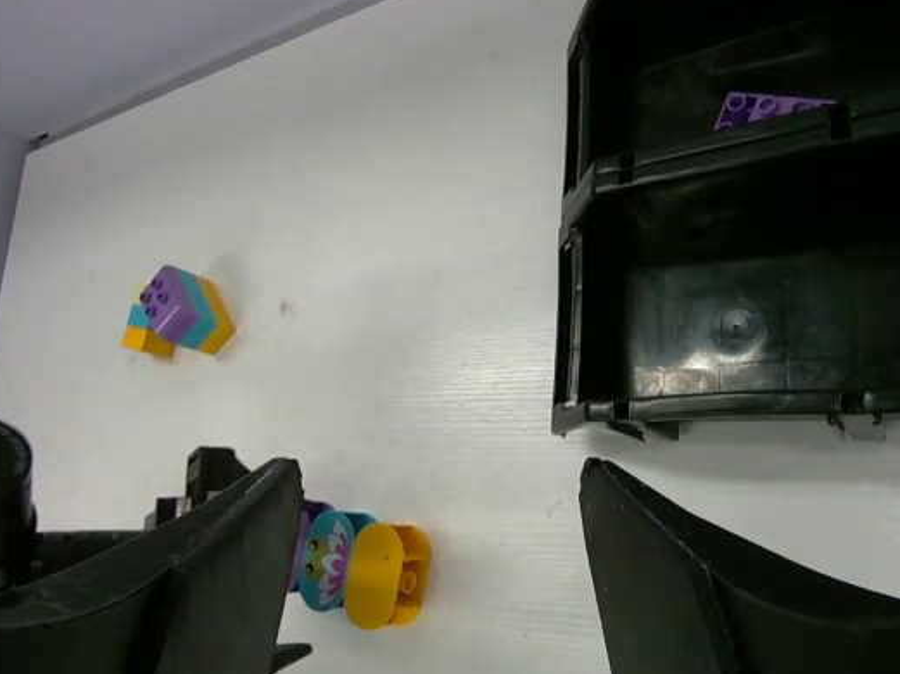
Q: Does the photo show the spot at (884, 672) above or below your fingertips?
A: Below
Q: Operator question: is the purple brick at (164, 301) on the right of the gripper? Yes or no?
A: No
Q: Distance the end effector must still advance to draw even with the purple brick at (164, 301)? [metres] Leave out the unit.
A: 0.309
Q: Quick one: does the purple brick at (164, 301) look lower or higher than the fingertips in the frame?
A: Higher
